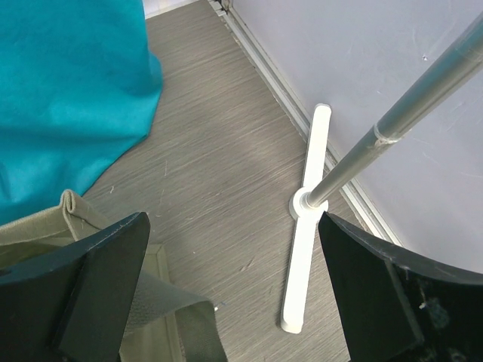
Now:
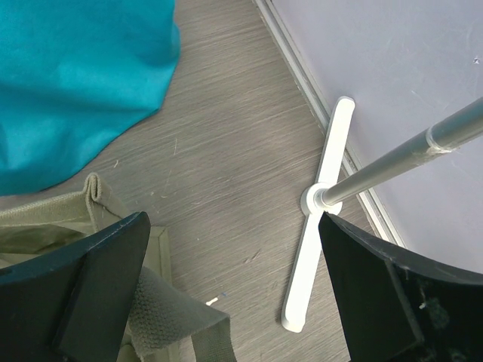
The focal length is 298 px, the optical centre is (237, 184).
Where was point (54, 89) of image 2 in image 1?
[47, 126]
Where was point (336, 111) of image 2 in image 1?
[314, 118]
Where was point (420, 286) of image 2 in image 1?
on the gripper
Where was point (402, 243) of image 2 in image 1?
[398, 241]
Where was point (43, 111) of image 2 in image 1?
[39, 148]
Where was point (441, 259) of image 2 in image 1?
[433, 248]
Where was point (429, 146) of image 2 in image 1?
[377, 139]
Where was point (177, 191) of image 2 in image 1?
[171, 209]
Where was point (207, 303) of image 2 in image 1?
hidden
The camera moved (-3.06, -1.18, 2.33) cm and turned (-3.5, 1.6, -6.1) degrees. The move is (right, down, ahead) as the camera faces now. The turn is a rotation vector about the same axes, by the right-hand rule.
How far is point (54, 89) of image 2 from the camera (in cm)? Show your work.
Match in image 1: (47, 126)
Lens distortion: small
Without the rotation = (47, 126) rotated by (3.5, -1.6, 6.1) degrees = (40, 84)
Parallax in x = 40 − 54 = -14 px
Pixels from centre = 40 − 237 = -197 px
Depth = (focal length × move right − pixels from centre × move ahead) / parallax = (298 × (-3.06) − (-197) × 2.33) / (-14) = (-911.88 − (-459.01)) / (-14) = -452.87 / (-14) = 32.3 cm
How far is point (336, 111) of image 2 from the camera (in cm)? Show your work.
Match in image 1: (314, 118)
Lens distortion: small
Without the rotation = (314, 118) rotated by (3.5, -1.6, 6.1) degrees = (314, 107)
Parallax in x = 314 − 336 = -22 px
Pixels from centre = 314 − 237 = 77 px
Depth = (focal length × move right − pixels from centre × move ahead) / parallax = (298 × (-3.06) − 77 × 2.33) / (-22) = (-911.88 − 179.41) / (-22) = -1091.29 / (-22) = 49.6 cm
